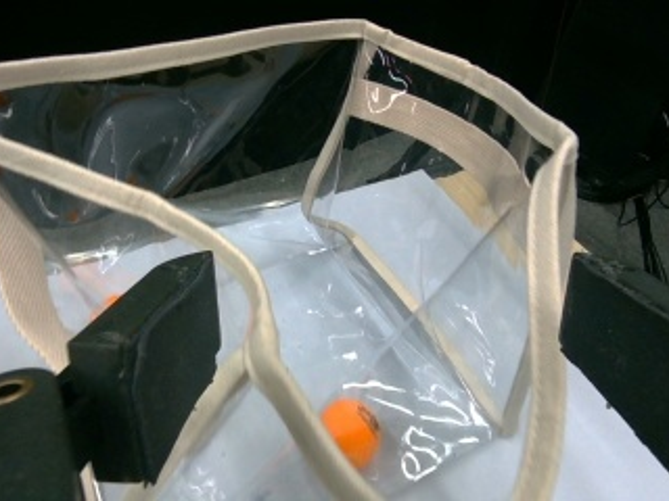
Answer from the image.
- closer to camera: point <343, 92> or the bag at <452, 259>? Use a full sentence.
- Between point <343, 92> and the bag at <452, 259>, the lens is nearest to point <343, 92>.
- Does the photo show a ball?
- yep
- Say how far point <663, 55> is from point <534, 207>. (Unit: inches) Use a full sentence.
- As the crow flies, point <663, 55> to point <534, 207> is 55.0 inches.
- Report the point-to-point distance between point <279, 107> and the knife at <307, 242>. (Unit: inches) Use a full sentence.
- There isn't a knife in this view.
